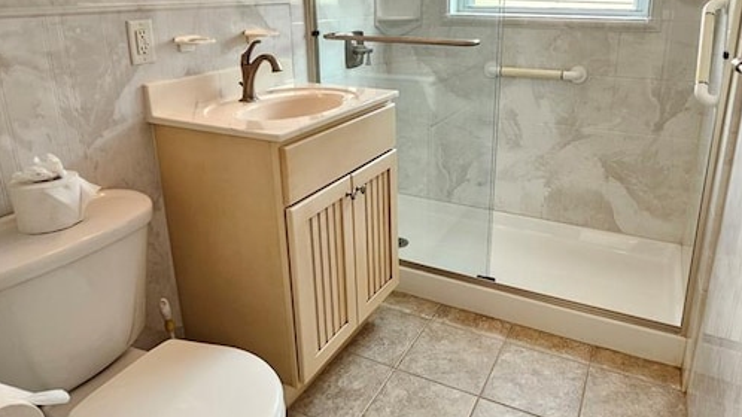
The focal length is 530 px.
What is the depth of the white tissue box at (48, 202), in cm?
106.4
